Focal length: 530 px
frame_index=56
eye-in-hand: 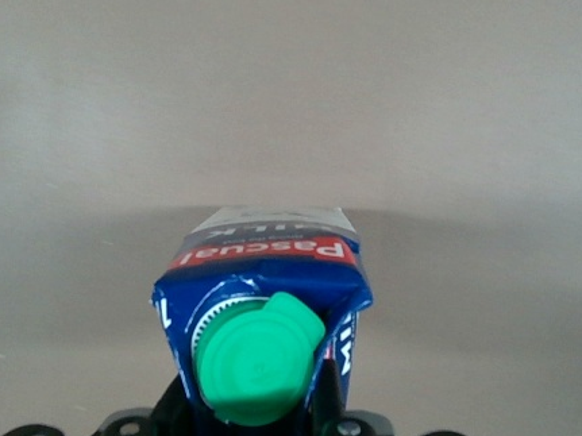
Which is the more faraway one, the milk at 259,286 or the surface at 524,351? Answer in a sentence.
Of the two, the milk at 259,286 and the surface at 524,351, the farther is the surface at 524,351.
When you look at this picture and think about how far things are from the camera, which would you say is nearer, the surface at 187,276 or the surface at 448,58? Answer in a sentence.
Checking the surface at 187,276 against the surface at 448,58, the one with less depth is the surface at 187,276.
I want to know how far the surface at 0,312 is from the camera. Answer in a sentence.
The distance between the lens and the surface at 0,312 is 15.3 inches.
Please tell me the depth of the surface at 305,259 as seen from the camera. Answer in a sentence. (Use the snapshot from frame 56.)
The depth at the surface at 305,259 is 5.9 inches.
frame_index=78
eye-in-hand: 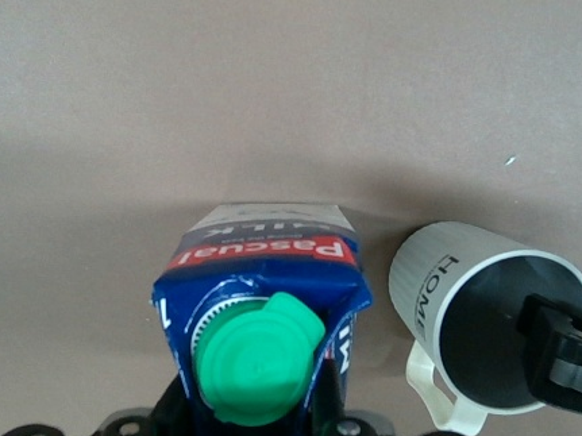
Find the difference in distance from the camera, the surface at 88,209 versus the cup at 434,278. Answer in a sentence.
The surface at 88,209 sits deeper in the scene than the cup at 434,278, by 2.3 inches.
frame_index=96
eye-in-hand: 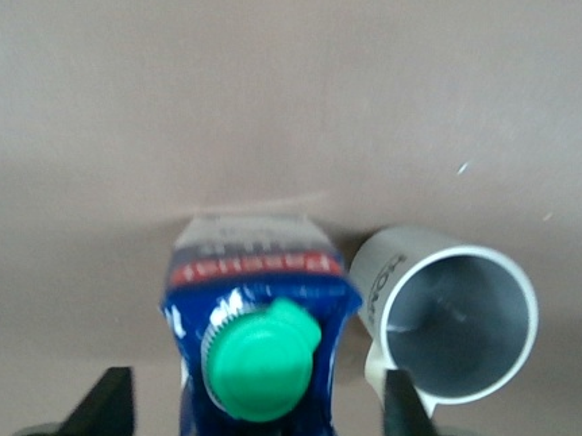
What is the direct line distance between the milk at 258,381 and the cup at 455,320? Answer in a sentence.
The direct distance between the milk at 258,381 and the cup at 455,320 works out to 7.2 inches.
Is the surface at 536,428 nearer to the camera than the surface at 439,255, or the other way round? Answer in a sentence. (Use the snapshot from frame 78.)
Of the surface at 439,255 and the surface at 536,428, nearest the camera position is the surface at 439,255.
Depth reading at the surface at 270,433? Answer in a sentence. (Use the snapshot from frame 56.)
The surface at 270,433 is at a depth of 5.3 inches.
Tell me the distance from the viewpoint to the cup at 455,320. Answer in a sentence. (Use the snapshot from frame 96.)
The cup at 455,320 appears at a camera distance of 12.6 inches.
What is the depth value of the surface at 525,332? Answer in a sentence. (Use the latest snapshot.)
Measured from the camera, the surface at 525,332 is 10.2 inches away.
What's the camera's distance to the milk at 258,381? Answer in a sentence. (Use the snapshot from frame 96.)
The distance from the camera to the milk at 258,381 is 6.9 inches.
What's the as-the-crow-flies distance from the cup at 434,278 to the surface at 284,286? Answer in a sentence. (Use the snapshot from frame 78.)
The real-world distance between the cup at 434,278 and the surface at 284,286 is approximately 4.9 inches.
